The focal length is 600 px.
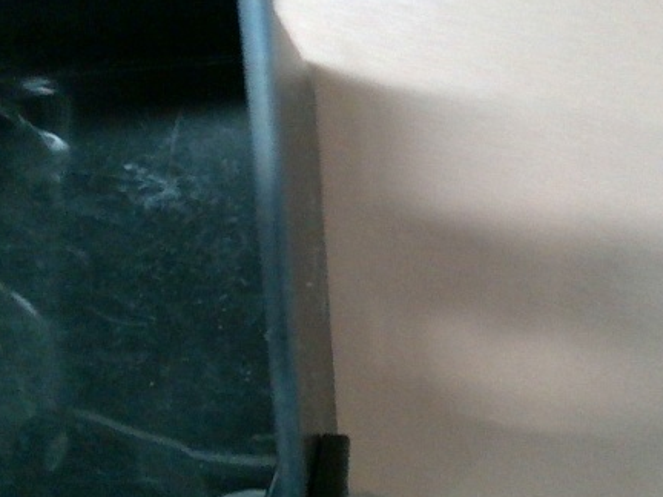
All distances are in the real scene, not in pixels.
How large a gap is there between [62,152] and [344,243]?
10.4 cm

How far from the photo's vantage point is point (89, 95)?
20.8 cm

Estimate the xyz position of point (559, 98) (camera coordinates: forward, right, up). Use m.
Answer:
(0.180, 0.070, 0.046)

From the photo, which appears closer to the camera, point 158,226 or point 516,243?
point 516,243

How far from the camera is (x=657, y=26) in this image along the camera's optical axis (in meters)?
0.17

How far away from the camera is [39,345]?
223 mm

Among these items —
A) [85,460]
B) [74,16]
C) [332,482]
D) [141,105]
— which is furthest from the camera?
[85,460]

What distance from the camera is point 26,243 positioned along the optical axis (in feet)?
0.72

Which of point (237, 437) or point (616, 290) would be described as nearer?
point (616, 290)

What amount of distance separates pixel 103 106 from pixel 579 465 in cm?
20.5

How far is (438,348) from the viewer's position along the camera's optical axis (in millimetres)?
202

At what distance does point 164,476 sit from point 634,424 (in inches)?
6.62

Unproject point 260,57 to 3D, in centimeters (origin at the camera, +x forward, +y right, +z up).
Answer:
(10.0, -1.2, 3.2)

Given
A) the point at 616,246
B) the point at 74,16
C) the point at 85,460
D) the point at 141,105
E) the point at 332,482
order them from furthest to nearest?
the point at 85,460, the point at 141,105, the point at 616,246, the point at 74,16, the point at 332,482

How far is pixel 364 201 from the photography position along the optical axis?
0.20 m

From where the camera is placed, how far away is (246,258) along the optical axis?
0.21 m

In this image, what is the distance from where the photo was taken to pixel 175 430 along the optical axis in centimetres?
21.9

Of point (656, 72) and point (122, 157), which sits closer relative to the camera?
point (656, 72)

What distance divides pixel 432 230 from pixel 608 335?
67 millimetres

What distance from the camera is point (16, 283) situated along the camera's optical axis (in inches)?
8.71

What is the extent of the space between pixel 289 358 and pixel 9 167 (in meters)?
0.16

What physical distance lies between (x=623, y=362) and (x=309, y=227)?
11.9cm

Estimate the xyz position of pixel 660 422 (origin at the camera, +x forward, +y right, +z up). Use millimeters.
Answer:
(192, 110, -58)
